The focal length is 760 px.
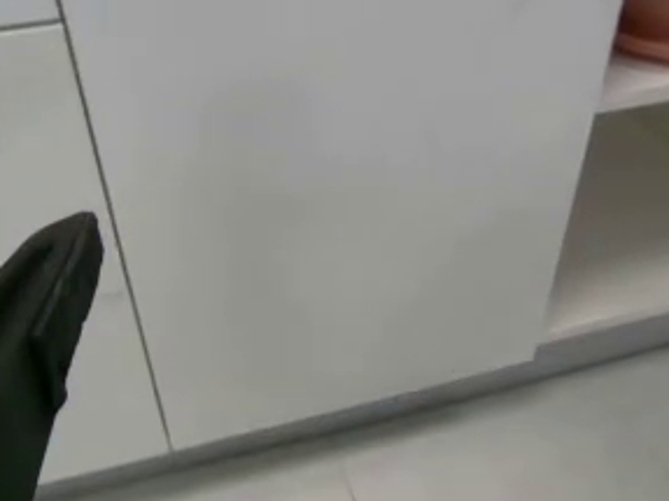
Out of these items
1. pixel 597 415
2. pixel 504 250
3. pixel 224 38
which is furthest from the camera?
pixel 597 415

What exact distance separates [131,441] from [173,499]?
0.458 ft

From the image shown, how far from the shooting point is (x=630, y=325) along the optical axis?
85.5cm

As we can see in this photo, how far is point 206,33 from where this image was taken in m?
0.475

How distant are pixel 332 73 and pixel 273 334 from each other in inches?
9.27

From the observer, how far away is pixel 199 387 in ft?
2.158

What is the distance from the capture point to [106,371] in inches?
24.27

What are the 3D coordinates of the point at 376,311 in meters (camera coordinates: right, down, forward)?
(0.037, 0.055, 0.672)

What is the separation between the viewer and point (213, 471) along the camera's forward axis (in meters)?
0.804

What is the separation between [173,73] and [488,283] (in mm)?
357

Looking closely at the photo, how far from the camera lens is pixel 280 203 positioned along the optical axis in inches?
22.41

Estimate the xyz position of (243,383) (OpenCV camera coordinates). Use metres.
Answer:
(-0.081, 0.119, 0.672)

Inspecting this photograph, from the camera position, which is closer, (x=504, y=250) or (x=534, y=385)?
(x=504, y=250)

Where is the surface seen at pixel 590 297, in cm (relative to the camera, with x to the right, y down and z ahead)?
(29.1, 5.4, 85.6)

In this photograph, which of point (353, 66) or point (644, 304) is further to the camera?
point (644, 304)

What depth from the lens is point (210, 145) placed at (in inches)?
20.54

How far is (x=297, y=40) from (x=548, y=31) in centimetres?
19.4

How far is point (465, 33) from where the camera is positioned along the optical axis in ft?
1.756

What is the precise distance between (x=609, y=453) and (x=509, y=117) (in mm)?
440

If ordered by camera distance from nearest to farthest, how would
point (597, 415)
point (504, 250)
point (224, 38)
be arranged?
point (224, 38)
point (504, 250)
point (597, 415)

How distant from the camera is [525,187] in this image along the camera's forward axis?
64.8cm

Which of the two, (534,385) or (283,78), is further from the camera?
(534,385)
